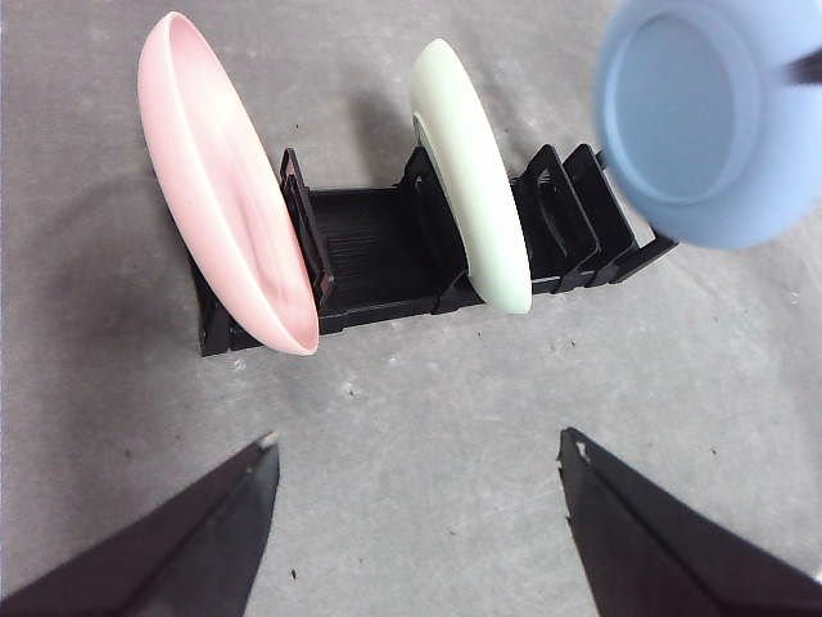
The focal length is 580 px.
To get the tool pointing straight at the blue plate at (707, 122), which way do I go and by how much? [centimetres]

The move is 17.9 centimeters right and 5.2 centimeters up.

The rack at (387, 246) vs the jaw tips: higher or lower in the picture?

In the picture, the rack at (387, 246) appears higher than the jaw tips.

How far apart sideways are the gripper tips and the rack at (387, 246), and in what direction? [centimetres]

From here, 2.9 centimeters left.

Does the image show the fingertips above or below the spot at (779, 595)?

The fingertips appear above the spot at (779, 595) in the image.

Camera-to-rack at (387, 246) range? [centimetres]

Looks like 48.7 centimeters.

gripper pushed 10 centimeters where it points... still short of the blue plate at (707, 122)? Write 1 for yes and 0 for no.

1

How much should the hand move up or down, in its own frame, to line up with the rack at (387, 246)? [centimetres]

The up/down offset of the rack at (387, 246) from the tool axis, in the gripper's own frame, is 5.0 centimeters down.

